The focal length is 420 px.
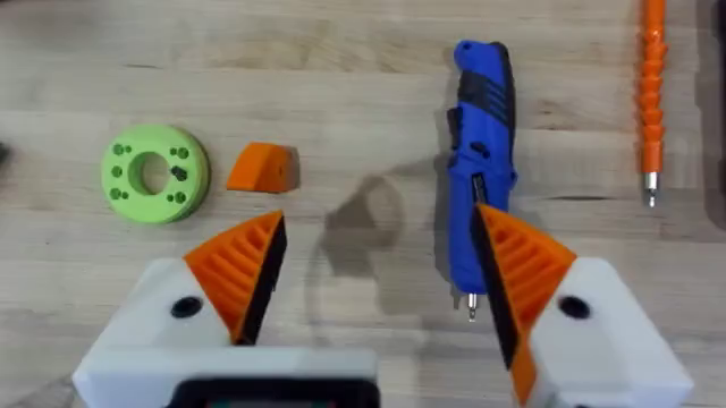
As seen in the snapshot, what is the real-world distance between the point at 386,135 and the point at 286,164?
0.09m

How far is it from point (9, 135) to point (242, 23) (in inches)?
9.47

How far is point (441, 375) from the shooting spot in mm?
367

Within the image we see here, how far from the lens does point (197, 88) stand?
0.38 m

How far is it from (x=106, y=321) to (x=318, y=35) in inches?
12.84

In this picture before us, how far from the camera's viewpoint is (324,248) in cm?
37.2

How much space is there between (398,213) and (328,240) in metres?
0.07

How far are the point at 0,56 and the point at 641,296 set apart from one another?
0.62 metres

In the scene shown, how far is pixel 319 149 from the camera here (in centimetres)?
37.2

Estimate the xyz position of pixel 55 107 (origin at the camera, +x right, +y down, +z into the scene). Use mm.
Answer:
(-289, -84, 383)

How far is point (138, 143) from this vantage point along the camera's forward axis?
0.36 m

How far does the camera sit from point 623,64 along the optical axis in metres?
0.36

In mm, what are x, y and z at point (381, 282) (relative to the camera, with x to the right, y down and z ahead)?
(12, 76, 370)

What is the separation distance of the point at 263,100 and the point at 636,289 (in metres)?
0.37

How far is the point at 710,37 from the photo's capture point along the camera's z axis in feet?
1.18

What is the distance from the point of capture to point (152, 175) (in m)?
0.38

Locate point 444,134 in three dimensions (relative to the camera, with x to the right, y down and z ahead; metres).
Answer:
(0.067, -0.057, 0.368)

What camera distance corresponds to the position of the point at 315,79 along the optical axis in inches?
14.69
